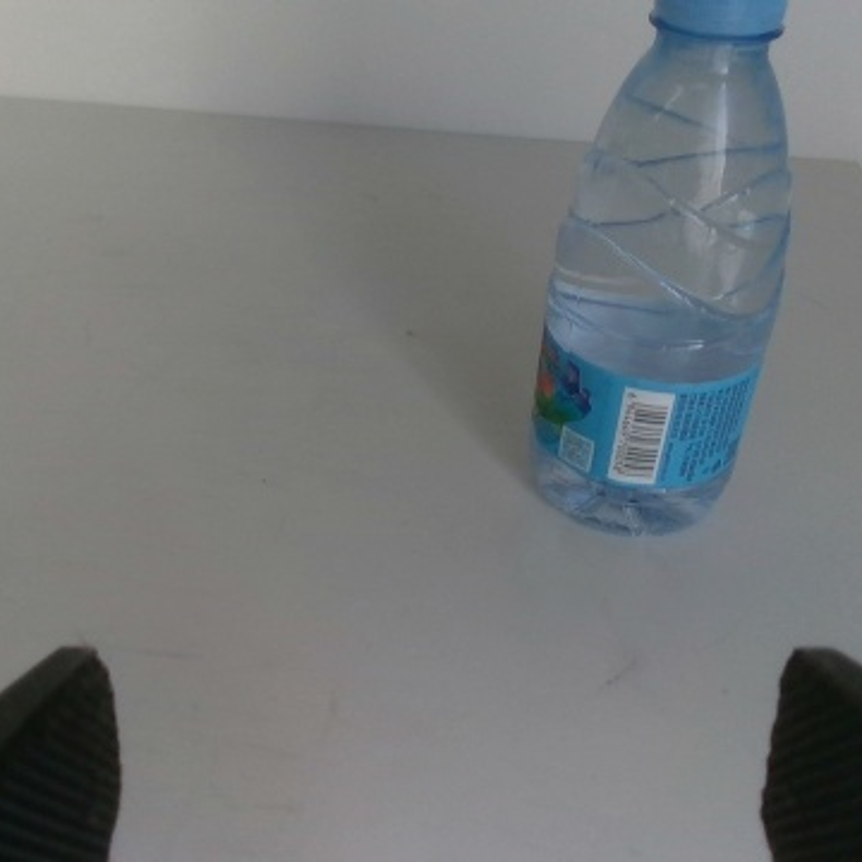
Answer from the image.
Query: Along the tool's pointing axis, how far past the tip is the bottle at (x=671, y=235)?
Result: approximately 17.8 cm
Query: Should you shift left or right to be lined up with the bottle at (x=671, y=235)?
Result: right
